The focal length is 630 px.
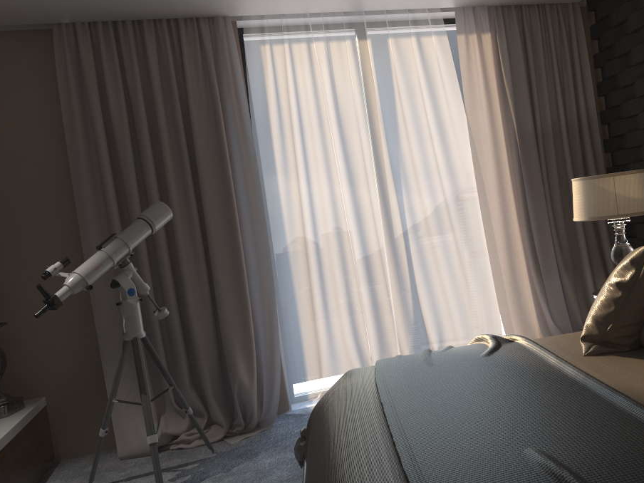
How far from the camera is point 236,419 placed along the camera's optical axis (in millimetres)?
3905

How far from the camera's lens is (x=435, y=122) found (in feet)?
13.8

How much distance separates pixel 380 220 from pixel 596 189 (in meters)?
1.52

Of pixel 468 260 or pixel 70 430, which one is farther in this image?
pixel 468 260

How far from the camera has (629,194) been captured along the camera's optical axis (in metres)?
2.95

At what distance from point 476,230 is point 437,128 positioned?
749 mm

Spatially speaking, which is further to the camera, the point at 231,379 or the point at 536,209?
the point at 536,209

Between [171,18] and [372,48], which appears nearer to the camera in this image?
[171,18]

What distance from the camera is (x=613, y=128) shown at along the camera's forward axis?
13.2 feet

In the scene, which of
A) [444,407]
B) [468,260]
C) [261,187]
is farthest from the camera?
[468,260]

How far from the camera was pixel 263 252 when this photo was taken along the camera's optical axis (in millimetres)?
3930

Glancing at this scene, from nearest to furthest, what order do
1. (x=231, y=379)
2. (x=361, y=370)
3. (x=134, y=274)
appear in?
(x=361, y=370), (x=134, y=274), (x=231, y=379)

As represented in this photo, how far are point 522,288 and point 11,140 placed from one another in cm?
327

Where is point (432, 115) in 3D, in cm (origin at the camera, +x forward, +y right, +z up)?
(421, 75, 86)

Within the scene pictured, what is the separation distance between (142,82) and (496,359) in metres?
2.76

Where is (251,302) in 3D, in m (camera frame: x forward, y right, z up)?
(3.97, -0.43, -0.38)

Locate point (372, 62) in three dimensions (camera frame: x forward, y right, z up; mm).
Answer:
(4140, 334, 1189)

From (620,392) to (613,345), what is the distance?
546 mm

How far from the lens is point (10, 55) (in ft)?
12.6

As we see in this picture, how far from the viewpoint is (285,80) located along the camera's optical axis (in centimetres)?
399

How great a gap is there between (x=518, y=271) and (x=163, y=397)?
7.87ft

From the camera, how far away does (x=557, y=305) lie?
13.7 feet

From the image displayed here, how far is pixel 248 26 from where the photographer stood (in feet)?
13.0
